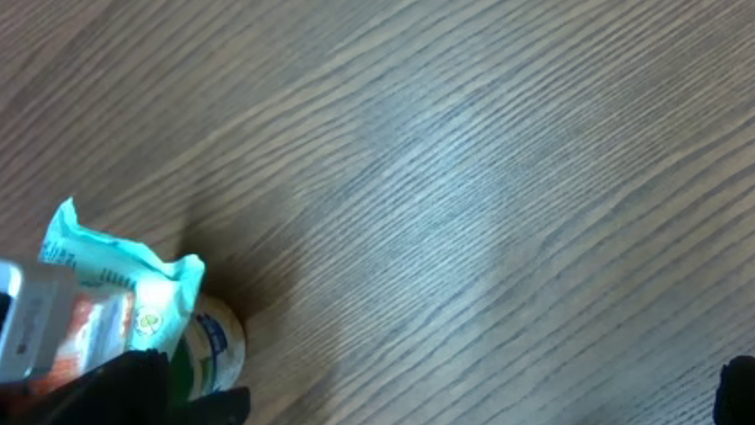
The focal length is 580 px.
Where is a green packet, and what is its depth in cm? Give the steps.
Position in the image: (112, 262)
Edges: (41, 247), (190, 314)
Apparent size = sqrt((190 - 41)^2 + (314 - 247)^2) = 163 px
True size: about 7.0 cm
Depth = focal length * true size / apparent size = 580 * 7.0 / 163 = 24.9 cm
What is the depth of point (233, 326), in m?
0.34
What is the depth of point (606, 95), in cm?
33.2
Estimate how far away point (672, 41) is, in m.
0.33
